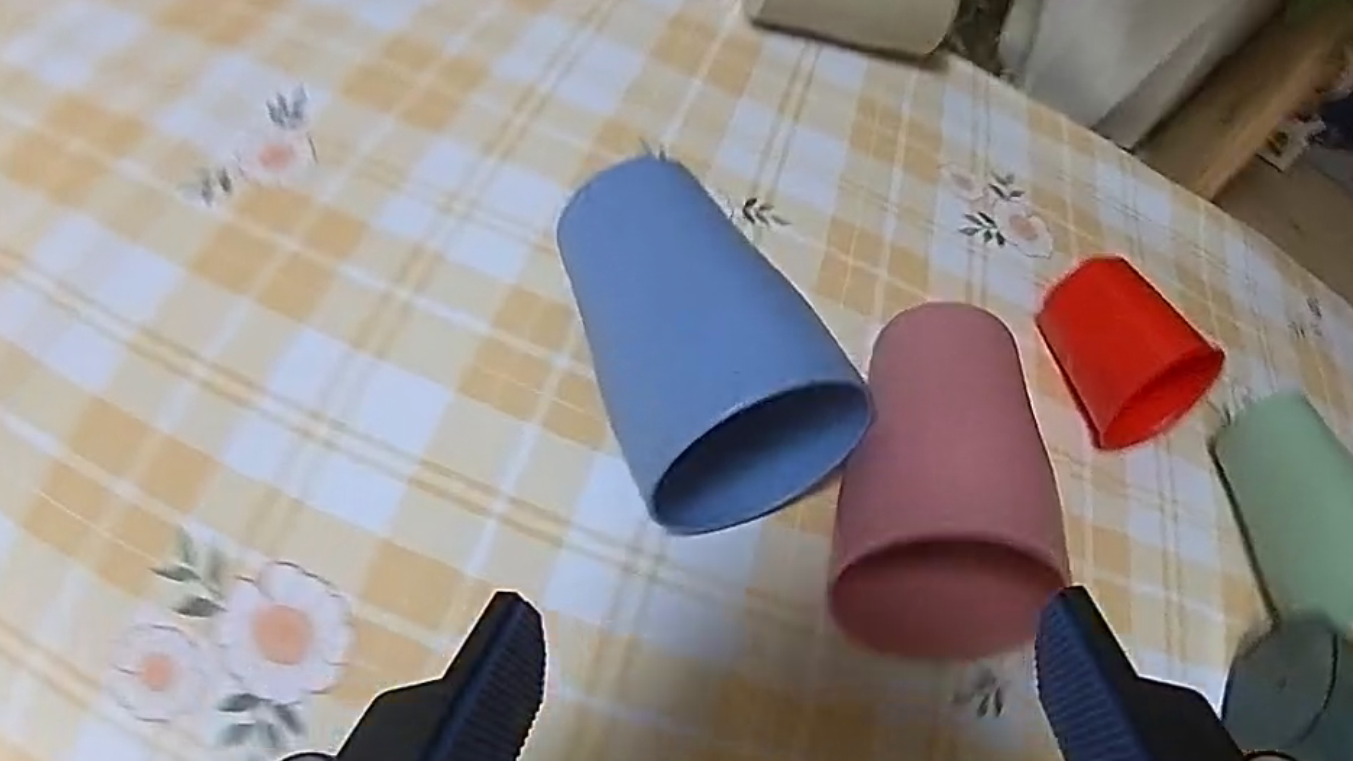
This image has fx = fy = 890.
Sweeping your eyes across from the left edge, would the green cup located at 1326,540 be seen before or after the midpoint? after
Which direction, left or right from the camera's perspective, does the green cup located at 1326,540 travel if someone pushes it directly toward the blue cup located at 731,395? left
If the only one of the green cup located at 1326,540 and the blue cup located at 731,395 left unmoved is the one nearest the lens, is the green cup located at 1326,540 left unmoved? no
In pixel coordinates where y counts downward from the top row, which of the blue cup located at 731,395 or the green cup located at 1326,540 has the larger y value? the green cup
